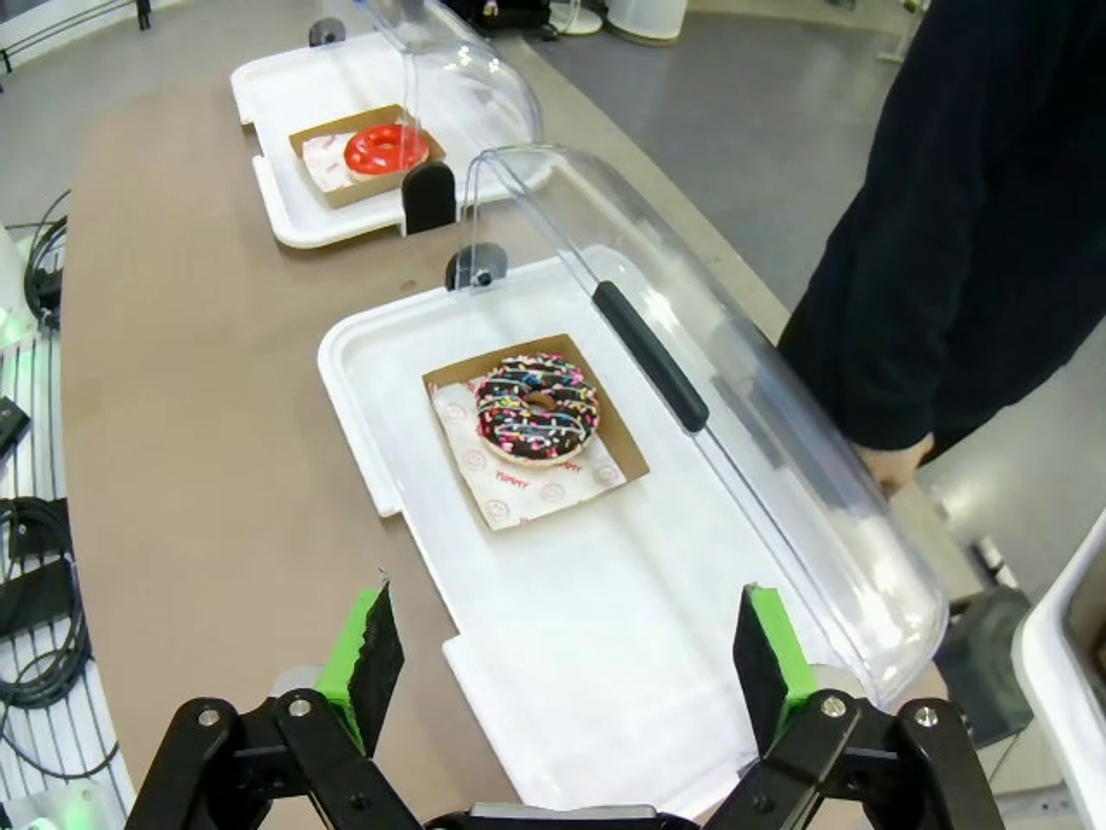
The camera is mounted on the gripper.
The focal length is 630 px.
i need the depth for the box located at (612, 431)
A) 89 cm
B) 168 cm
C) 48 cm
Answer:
C) 48 cm
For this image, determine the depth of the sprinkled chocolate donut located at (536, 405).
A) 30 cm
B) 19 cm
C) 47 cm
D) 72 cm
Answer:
C) 47 cm
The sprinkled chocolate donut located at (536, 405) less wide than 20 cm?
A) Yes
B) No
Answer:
A) Yes
